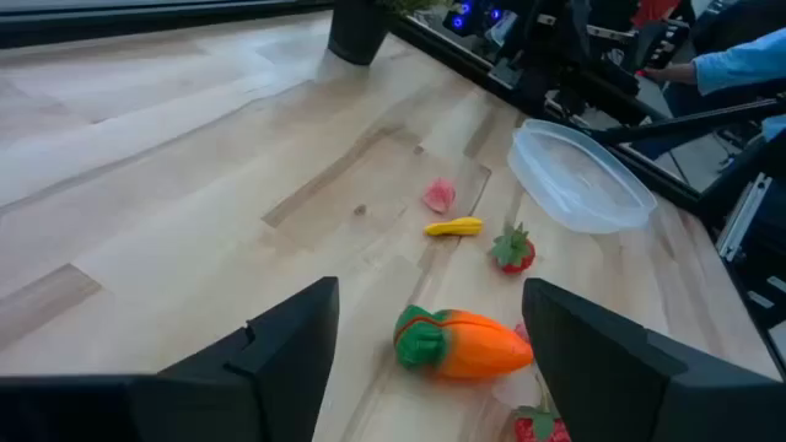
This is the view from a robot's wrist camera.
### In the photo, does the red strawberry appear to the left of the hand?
No

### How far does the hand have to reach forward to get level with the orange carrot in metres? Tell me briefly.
Approximately 0.094 m.

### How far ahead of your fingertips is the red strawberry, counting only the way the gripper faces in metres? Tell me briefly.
0.210 m or so.

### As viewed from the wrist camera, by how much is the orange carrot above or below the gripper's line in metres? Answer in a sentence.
Go 0.087 m down.

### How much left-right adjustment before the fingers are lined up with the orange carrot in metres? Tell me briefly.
Probably 0.029 m to the right.

